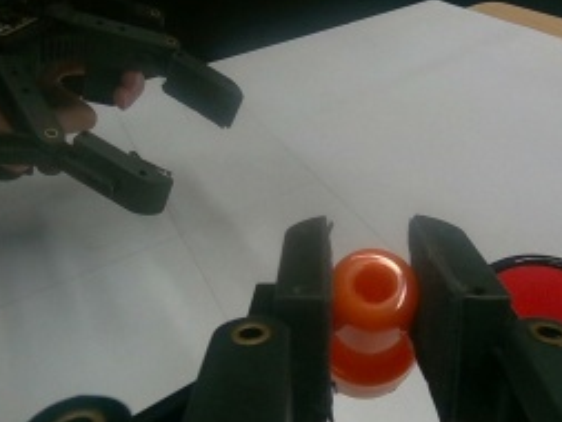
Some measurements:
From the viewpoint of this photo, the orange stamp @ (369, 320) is 8.8 cm away.
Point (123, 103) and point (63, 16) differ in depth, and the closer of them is point (63, 16).
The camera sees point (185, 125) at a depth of 39.7 cm.
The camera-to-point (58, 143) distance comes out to 18.9 cm.
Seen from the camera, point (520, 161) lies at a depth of 29.4 cm.
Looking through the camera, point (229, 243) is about 27.5 cm away.
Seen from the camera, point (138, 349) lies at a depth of 22.6 cm.
